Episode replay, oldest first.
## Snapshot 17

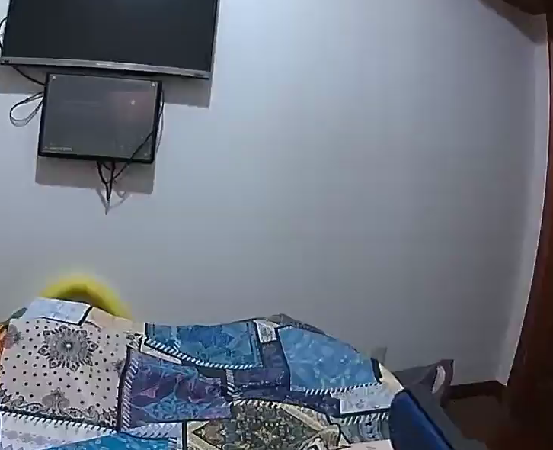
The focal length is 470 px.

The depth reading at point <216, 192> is 1.68 m.
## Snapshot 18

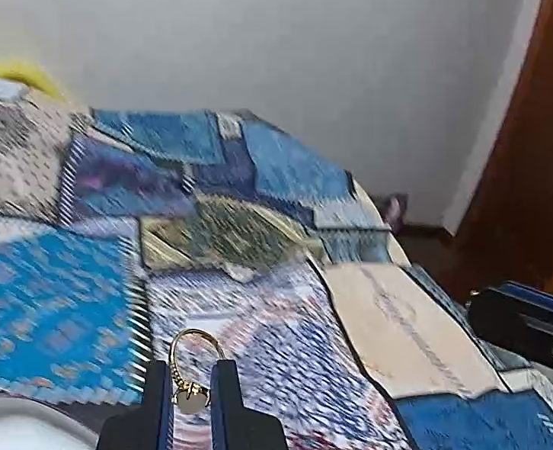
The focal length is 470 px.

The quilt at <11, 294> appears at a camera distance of 0.33 m.
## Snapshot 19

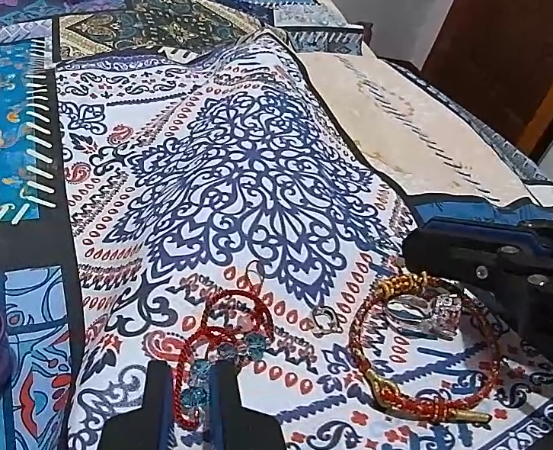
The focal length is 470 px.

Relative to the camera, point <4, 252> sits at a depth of 0.18 m.
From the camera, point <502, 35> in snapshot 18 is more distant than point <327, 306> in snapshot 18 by 1.56 m.
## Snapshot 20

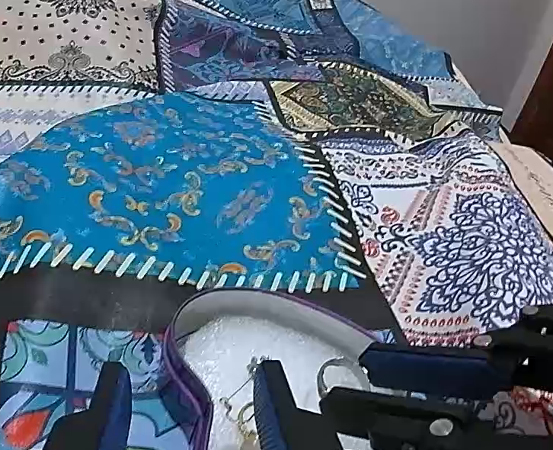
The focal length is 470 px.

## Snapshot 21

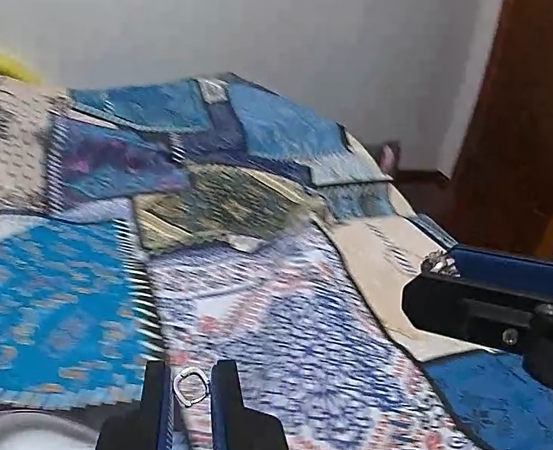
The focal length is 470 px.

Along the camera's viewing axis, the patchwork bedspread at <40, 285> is 0.33 m out.
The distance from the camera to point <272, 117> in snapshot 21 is 0.85 m.
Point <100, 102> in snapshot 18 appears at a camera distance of 1.44 m.
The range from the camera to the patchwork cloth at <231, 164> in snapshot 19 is 0.19 m.
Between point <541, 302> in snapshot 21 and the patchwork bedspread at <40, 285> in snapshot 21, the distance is 0.34 m.
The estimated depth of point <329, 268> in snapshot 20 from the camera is 0.26 m.
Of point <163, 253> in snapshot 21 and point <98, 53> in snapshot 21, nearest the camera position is point <163, 253> in snapshot 21.
